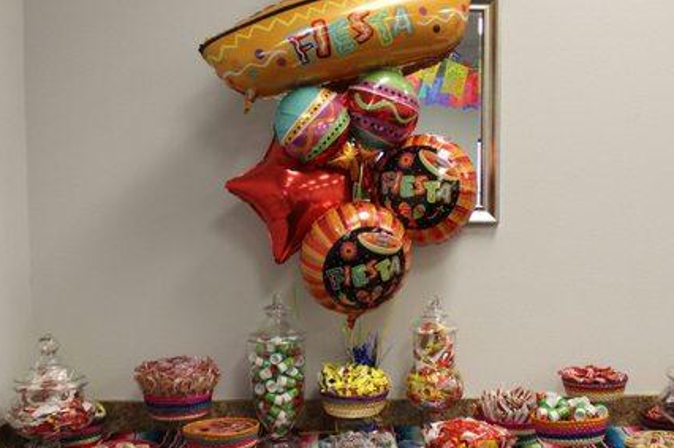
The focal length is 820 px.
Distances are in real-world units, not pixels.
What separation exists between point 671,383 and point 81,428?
158 cm

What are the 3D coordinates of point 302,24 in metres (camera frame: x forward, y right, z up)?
(2.02, -0.08, 0.49)

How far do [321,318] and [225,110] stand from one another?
67 centimetres

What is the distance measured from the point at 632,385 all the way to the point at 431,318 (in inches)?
26.1

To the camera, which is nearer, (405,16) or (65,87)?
(405,16)

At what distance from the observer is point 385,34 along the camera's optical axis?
6.66 feet

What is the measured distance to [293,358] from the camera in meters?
2.21

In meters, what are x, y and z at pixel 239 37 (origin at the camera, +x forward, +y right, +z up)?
(2.04, -0.24, 0.46)

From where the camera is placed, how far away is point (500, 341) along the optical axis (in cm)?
241

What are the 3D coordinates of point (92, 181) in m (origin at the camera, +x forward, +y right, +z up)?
(2.45, -0.72, 0.12)

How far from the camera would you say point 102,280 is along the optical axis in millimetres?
2450

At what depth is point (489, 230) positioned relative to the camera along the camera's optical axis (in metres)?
2.40

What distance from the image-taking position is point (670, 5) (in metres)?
2.38

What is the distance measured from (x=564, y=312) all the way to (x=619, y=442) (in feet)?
1.33

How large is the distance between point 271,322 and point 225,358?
0.79 feet

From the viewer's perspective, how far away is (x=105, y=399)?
2.45m

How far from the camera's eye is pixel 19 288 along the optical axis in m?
2.38

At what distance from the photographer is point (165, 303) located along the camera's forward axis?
2.44 meters

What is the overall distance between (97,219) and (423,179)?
0.98m

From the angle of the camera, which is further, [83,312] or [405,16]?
[83,312]
